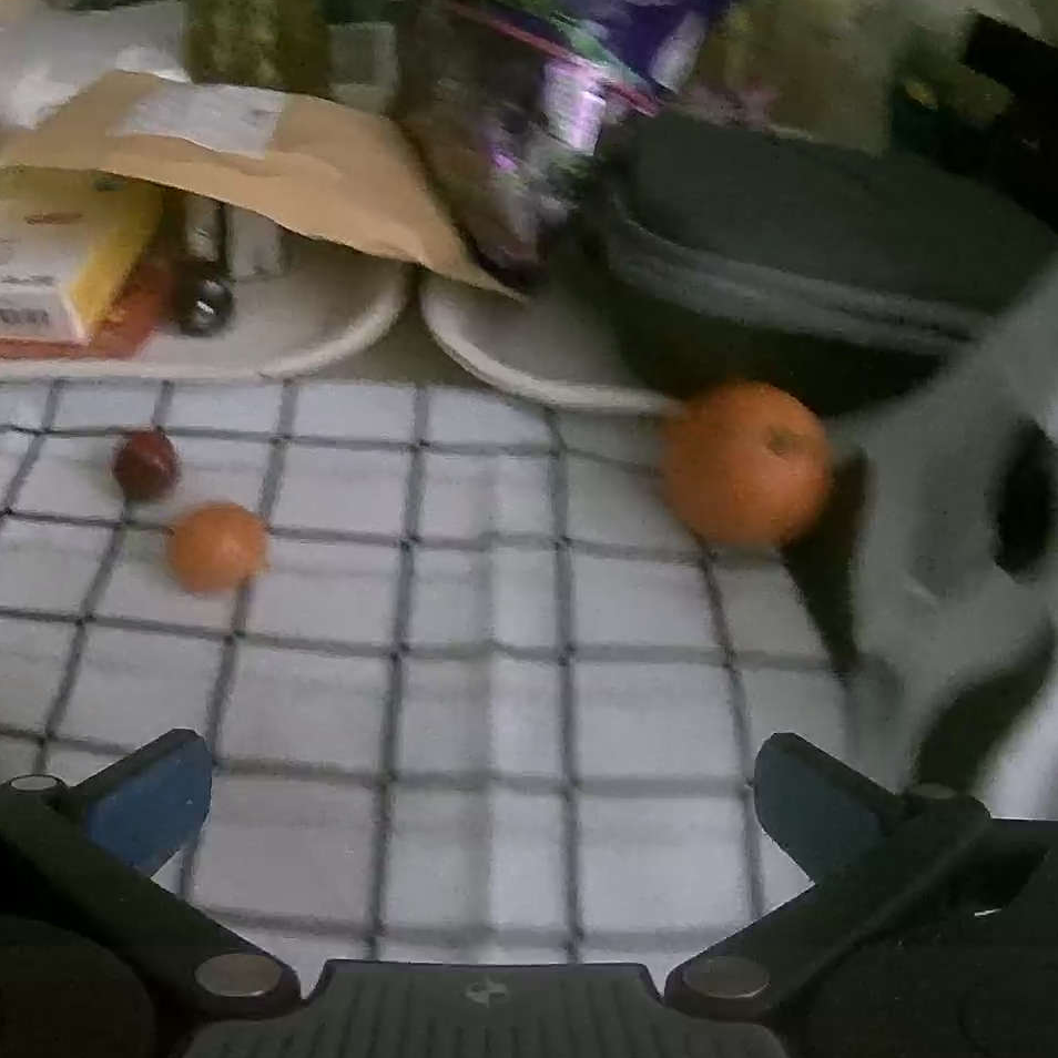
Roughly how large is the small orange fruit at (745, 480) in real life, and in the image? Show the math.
Physical size ≈ 4.8 cm
Endpoints: (745, 383), (745, 546)
Size in the image = 546 - 383 = 163 px
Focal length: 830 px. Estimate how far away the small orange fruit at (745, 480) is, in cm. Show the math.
Depth = focal length × physical size / size in the image = 830 × 4.8 / 163 = 24.4 cm
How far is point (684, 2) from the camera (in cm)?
25.7
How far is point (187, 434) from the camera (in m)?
0.267
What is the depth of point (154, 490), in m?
0.245
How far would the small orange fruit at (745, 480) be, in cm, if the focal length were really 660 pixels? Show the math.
Depth = focal length × physical size / size in the image = 660 × 4.8 / 163 = 19.4 cm
